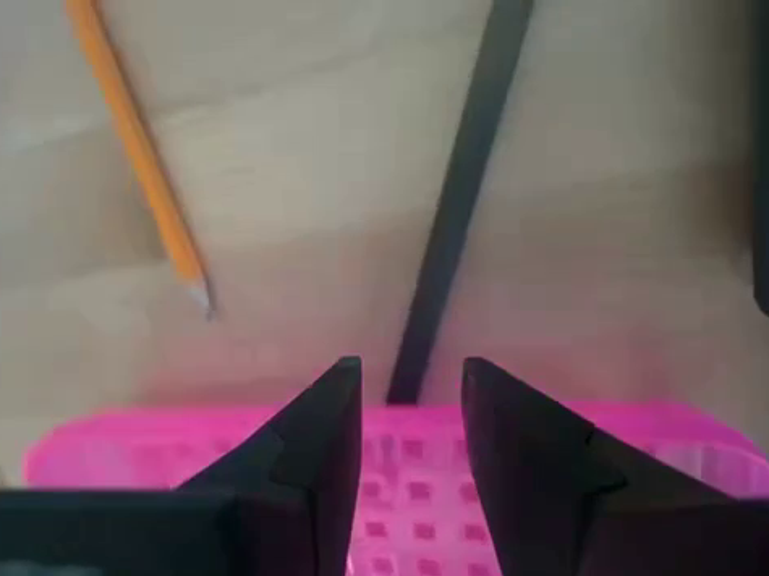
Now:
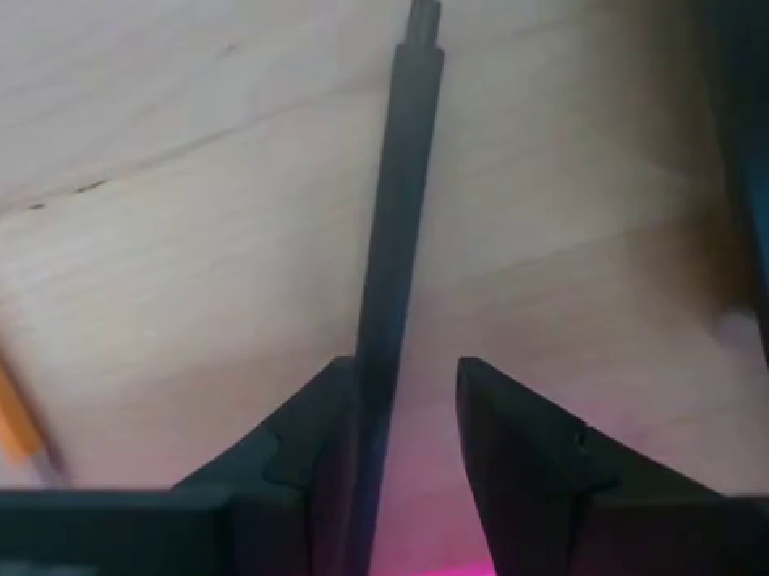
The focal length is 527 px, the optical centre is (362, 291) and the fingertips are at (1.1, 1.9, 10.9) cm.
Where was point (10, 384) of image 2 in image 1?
[183, 227]
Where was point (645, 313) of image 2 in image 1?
[673, 237]
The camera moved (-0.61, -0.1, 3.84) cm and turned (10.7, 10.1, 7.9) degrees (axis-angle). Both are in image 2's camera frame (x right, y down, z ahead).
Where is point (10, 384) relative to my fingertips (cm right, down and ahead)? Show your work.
Same point in image 1: (183, 227)
Lens distortion: small
With the camera's turn undone = (183, 227) rotated by (-10.7, -10.1, -7.9) degrees = (71, 359)
Disparity in x = 71 − 10 = 61 px
Pixels from centre = 71 − 362 = -291 px
Depth = (focal length × move right − pixels from centre × move ahead) ÷ disparity = (527 × (-0.61) − (-291) × 3.84) ÷ 61 = (-321.47 − (-1117.44)) ÷ 61 = 795.97 ÷ 61 = 13.0 cm
Right of the camera = (x − centre x) × depth ÷ focal length = (10 − 362) × 13.0 ÷ 527 = -8.7 cm
Down from the camera = (y − centre y) × depth ÷ focal length = (384 − 291) × 13.0 ÷ 527 = 2.3 cm
From the fingertips = (right, down, depth) − fingertips = (-8.7, 2.3, 13.0) − (1.1, 1.9, 10.9) = (-9.8, 0.4, 2.1) cm
Would closing now pinch that exact spot? no
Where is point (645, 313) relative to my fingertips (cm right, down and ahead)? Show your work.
Same point in image 1: (673, 237)
Lens distortion: small
With the camera's turn undone = (673, 237) rotated by (-10.7, -10.1, -7.9) degrees = (554, 303)
Disparity in x = 554 − 645 = -91 px
Pixels from centre = 554 − 362 = 192 px
Depth = (focal length × move right − pixels from centre × move ahead) ÷ disparity = (527 × (-0.61) − 192 × 3.84) ÷ (-91) = (-321.47 − 737.28) ÷ (-91) = -1058.75 ÷ (-91) = 11.6 cm
Right of the camera = (x − centre x) × depth ÷ focal length = (645 − 362) × 11.6 ÷ 527 = 6.2 cm
Down from the camera = (y − centre y) × depth ÷ focal length = (313 − 291) × 11.6 ÷ 527 = 0.5 cm
From the fingertips = (right, down, depth) − fingertips = (6.2, 0.5, 11.6) − (1.1, 1.9, 10.9) = (5.1, -1.4, 0.7) cm
Would closing now pinch that exact spot? no
